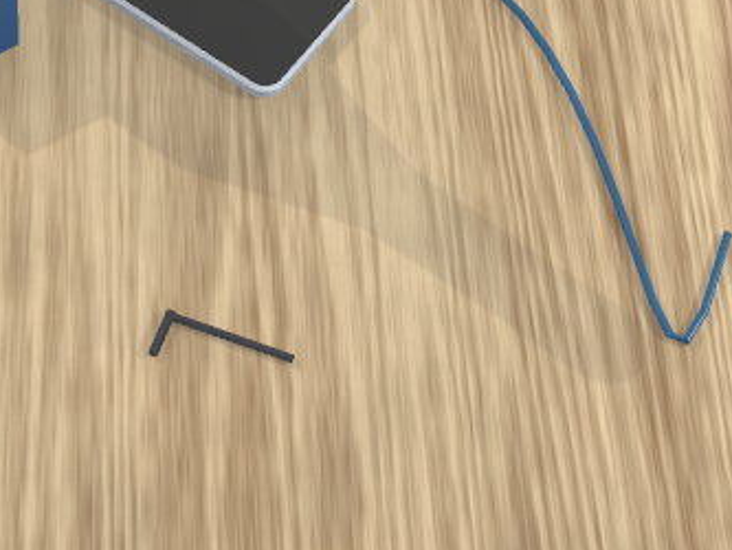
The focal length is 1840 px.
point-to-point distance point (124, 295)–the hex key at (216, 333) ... 4.2cm.
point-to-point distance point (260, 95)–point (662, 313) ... 20.6cm.
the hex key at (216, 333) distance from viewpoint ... 78.0cm.
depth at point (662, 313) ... 81.5cm.
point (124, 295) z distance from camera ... 78.6cm.
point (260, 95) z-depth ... 83.8cm.
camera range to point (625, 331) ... 81.2cm.
